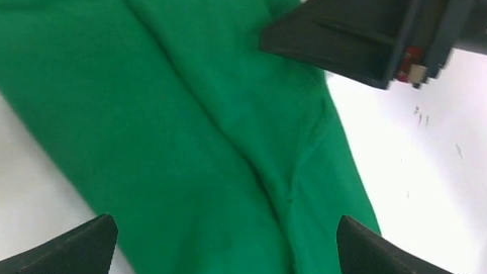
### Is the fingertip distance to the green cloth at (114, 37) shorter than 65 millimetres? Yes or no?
No.

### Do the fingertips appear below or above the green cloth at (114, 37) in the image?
Below.

